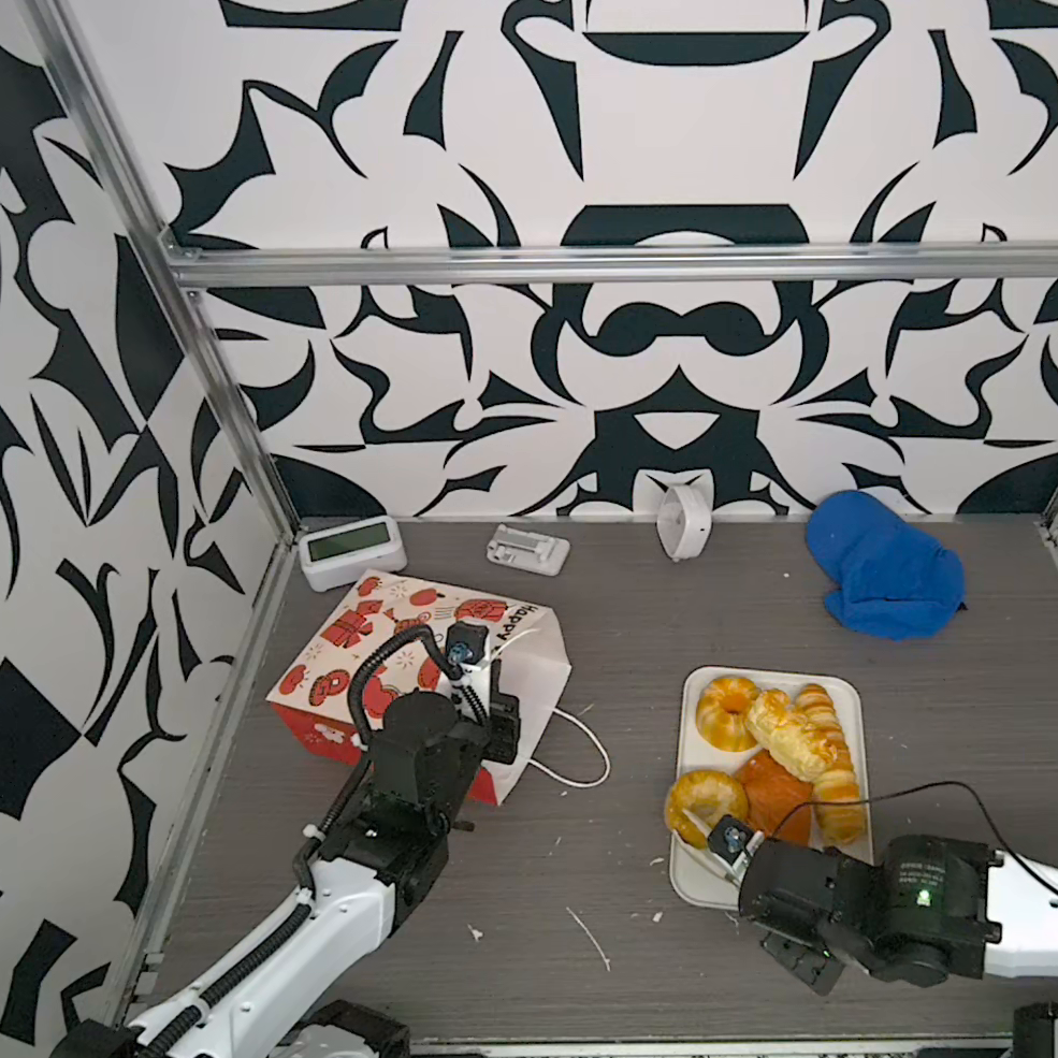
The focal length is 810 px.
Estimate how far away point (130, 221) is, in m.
0.896
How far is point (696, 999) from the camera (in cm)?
81.0
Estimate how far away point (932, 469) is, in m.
1.214
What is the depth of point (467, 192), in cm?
89.5
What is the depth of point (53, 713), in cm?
79.5
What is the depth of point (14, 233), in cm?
73.9
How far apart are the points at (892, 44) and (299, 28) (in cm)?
57.5
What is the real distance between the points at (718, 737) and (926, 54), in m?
0.742
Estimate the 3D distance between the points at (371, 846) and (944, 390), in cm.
93.3
